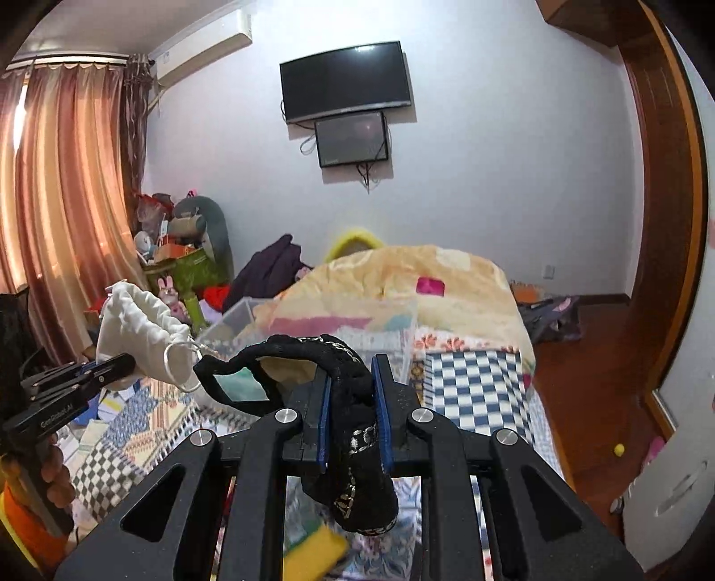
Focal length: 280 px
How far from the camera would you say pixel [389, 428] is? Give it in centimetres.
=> approximately 7.2 centimetres
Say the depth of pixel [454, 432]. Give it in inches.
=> approximately 2.6 inches
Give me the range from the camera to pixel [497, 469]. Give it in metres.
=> approximately 0.053 metres
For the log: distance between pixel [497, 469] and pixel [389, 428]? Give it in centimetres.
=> approximately 3.4 centimetres
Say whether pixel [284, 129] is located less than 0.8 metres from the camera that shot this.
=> no
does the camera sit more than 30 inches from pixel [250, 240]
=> yes
